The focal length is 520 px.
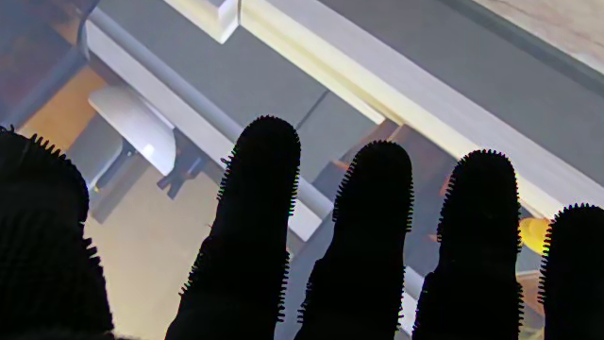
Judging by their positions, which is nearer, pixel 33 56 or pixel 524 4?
pixel 524 4

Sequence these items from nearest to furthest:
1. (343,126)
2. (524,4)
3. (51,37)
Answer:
(524,4), (343,126), (51,37)

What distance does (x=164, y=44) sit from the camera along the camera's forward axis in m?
0.59

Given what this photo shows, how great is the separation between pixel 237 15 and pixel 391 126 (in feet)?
0.72

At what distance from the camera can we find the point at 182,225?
1.763ft

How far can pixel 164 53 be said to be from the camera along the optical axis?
591 millimetres

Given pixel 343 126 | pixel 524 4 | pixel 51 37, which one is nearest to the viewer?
pixel 524 4

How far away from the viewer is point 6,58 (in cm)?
67.0

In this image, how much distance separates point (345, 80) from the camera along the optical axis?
1.686ft

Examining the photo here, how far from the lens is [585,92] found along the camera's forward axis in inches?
17.41

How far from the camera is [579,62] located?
0.45m

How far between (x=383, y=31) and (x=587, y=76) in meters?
0.19

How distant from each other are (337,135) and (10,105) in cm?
42.8

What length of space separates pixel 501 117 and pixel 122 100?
1.350 ft

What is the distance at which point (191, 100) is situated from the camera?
1.859ft

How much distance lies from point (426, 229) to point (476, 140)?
93 mm

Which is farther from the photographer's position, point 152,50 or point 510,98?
point 152,50

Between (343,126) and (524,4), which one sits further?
(343,126)

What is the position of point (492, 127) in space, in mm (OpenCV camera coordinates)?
(172, -38, 460)

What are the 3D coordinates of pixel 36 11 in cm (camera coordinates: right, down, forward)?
(-34.5, -20.6, 67.0)

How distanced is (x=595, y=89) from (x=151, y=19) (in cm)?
47.8

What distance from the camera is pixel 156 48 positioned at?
0.60 meters

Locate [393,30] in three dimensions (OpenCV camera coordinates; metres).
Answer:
(0.092, -0.140, 0.509)
